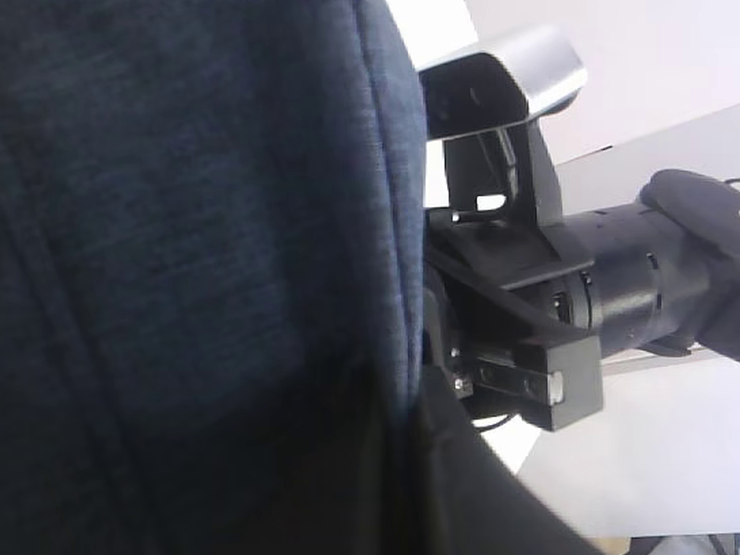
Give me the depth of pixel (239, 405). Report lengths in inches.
3.8 inches
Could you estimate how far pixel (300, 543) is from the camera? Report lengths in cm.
6.9 centimeters
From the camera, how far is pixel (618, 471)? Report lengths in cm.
122.8 centimeters
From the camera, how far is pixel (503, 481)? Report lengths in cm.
8.2 centimeters
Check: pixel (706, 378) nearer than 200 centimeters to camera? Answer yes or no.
yes
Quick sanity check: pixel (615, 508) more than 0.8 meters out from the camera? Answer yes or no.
yes
